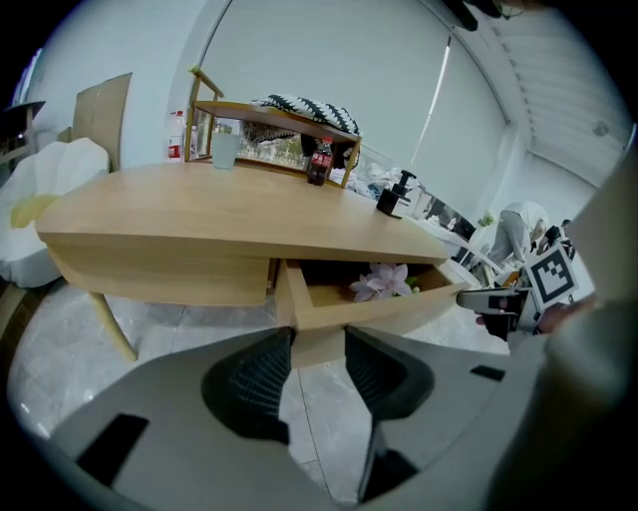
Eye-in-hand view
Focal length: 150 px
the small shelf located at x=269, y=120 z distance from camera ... 19in
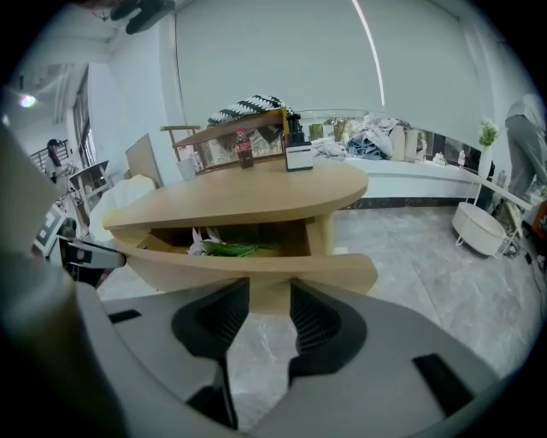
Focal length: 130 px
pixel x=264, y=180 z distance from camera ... 11in
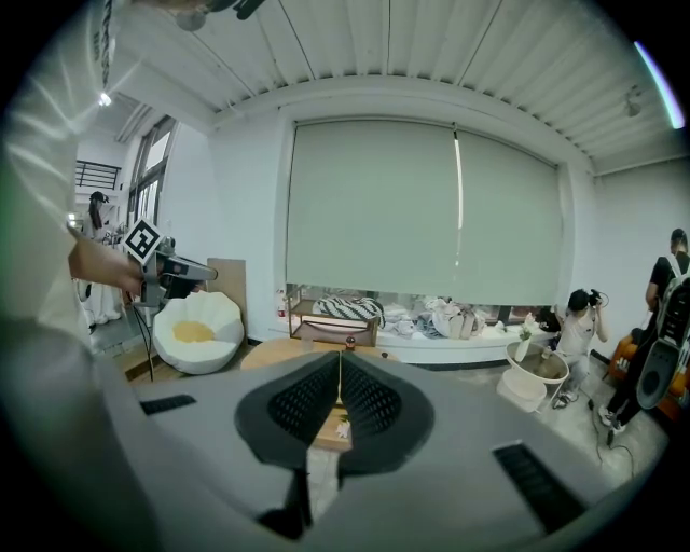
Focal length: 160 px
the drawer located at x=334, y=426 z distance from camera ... 25in
